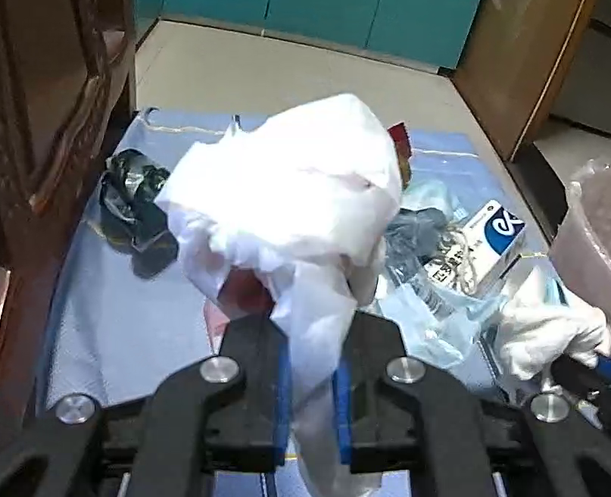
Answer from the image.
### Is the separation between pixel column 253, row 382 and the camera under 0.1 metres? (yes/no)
yes

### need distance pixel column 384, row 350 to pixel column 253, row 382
I get 26 millimetres.

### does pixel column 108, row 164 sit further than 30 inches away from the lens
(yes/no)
no

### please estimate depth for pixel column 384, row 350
Close to 88 millimetres.

